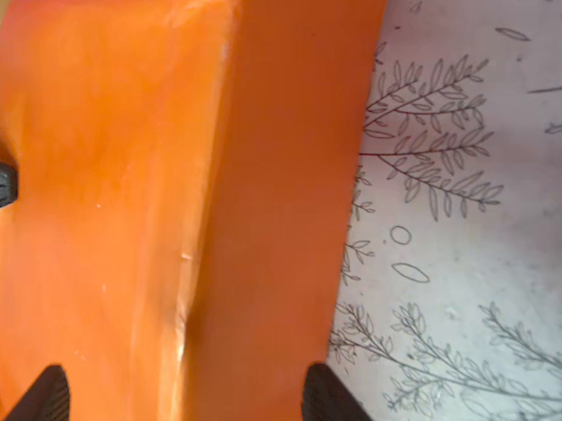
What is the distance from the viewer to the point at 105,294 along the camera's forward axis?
13.0 centimetres

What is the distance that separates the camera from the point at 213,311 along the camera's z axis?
4.46 inches

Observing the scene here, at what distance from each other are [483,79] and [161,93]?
0.094 meters

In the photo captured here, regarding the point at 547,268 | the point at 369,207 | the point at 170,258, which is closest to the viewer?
the point at 170,258

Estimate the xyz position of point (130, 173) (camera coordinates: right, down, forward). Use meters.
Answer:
(-0.045, -0.010, 0.120)

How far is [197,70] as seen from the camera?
0.104m

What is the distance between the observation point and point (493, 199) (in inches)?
5.50

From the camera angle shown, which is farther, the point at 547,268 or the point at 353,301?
the point at 353,301

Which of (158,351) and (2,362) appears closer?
(158,351)

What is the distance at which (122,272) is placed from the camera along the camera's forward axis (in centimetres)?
12.5

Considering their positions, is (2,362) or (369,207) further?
(2,362)

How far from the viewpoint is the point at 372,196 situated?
15.9 centimetres

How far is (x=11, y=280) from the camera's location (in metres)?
0.176

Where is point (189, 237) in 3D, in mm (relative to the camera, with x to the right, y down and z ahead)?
(-23, 6, 106)

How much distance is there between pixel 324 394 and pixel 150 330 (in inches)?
1.97

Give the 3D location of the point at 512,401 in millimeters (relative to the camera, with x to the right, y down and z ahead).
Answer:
(61, 48, 144)

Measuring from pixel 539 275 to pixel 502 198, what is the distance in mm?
20

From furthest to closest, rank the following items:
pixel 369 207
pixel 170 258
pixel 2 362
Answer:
pixel 2 362, pixel 369 207, pixel 170 258

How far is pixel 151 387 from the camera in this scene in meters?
0.118

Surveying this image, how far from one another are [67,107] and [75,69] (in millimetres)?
14

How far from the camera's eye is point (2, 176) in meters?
0.163

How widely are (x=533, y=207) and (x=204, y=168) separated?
0.297 feet
